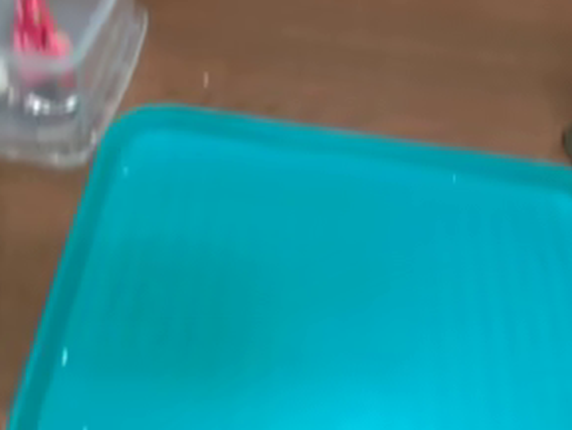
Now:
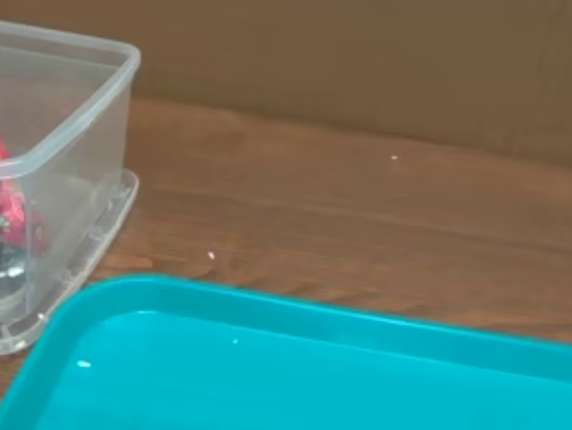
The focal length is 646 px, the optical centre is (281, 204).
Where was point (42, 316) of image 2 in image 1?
[94, 137]
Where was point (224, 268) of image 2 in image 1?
[217, 91]
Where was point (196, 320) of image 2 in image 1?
[197, 134]
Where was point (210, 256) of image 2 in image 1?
[206, 81]
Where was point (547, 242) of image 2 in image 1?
[469, 57]
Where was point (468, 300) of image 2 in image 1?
[393, 111]
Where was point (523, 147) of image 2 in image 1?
out of view
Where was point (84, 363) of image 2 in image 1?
[126, 168]
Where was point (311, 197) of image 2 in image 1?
[285, 21]
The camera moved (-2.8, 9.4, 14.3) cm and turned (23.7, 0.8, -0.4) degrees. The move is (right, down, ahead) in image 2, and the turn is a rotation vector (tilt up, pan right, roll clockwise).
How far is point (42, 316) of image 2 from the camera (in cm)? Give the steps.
Same point in image 1: (94, 137)
Lens distortion: small
With the camera's turn undone = (94, 137) rotated by (-23.7, -0.8, 0.4) degrees = (75, 410)
Disparity in y = 410 - 316 = 94 px
Pixels from centre = 410 - 204 = 206 px
Depth = (focal length * move down - pixels from centre * move ahead) / disparity = (646 * 9.4 - 206 * 14.3) / 94 = (6072.4 - 2945.8) / 94 = 3126.6 / 94 = 33.3 cm
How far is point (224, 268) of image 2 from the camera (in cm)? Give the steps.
Same point in image 1: (217, 91)
Lens distortion: small
With the camera's turn undone = (217, 91) rotated by (-23.7, -0.8, 0.4) degrees = (207, 362)
Disparity in y = 362 - 268 = 94 px
Pixels from centre = 362 - 204 = 158 px
Depth = (focal length * move down - pixels from centre * move ahead) / disparity = (646 * 9.4 - 158 * 14.3) / 94 = (6072.4 - 2259.4) / 94 = 3813 / 94 = 40.6 cm
